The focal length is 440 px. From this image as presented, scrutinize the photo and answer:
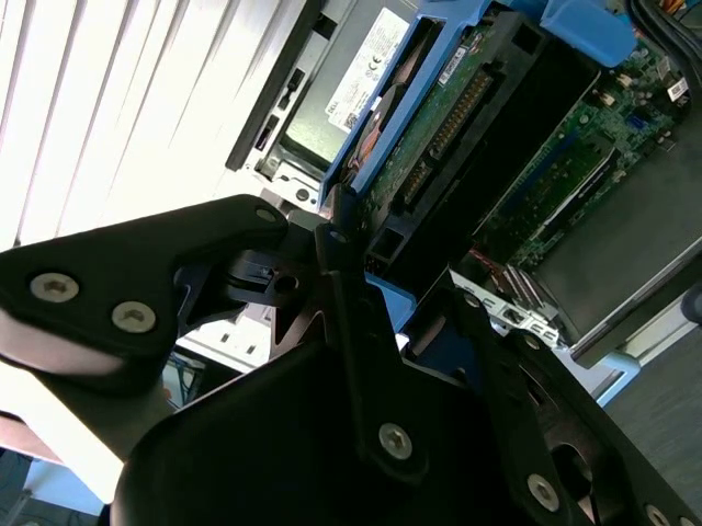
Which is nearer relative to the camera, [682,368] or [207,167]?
[207,167]

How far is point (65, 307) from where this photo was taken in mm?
66

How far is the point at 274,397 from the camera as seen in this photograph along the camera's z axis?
72 mm

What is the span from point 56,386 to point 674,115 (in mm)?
530

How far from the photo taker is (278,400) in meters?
0.072

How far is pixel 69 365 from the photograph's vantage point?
6.5cm

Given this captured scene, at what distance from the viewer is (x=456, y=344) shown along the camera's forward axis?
0.110 metres

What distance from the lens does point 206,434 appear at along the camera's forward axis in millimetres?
62

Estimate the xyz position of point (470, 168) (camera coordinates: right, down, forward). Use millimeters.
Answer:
(32, -25, 116)

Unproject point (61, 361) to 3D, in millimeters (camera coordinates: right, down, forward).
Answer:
(-44, 15, 65)

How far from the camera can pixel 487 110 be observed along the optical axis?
0.111 meters

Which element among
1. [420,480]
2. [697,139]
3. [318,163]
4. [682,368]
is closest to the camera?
[420,480]

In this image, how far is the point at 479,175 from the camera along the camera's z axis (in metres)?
0.117

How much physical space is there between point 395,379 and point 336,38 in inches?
9.72

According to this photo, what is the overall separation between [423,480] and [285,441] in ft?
0.075

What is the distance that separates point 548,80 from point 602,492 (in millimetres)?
93

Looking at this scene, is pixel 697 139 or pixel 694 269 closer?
pixel 694 269
